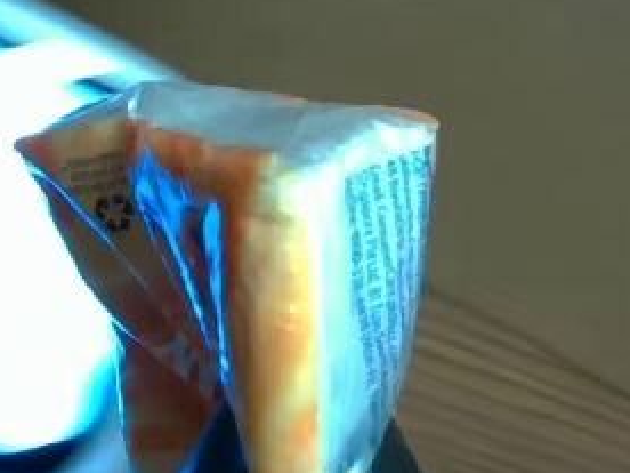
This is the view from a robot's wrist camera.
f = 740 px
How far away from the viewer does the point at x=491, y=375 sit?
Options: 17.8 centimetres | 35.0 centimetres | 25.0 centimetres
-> 35.0 centimetres
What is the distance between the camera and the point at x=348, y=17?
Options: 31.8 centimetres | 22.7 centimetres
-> 22.7 centimetres
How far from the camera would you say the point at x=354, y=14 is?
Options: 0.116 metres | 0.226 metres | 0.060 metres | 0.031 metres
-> 0.226 metres
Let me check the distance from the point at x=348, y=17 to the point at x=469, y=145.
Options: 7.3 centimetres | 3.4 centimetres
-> 7.3 centimetres
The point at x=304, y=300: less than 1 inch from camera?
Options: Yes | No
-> No
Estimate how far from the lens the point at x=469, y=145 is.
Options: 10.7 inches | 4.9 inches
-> 10.7 inches
